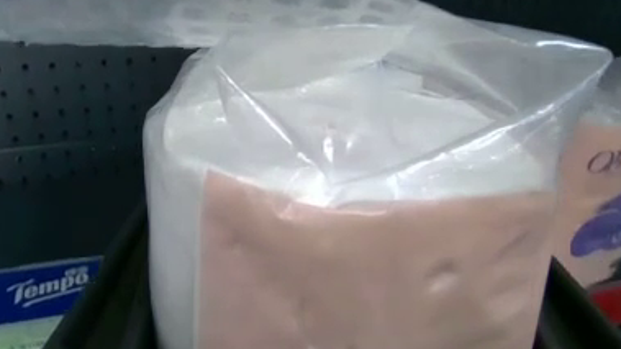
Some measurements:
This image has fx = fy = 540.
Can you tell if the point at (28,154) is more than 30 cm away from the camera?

Yes

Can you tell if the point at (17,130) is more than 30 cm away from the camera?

Yes

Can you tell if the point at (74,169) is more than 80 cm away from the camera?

No

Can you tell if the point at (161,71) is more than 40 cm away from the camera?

Yes

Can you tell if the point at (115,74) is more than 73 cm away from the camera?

No

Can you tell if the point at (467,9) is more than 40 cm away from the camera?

Yes

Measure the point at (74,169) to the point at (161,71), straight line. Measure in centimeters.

15.1 cm

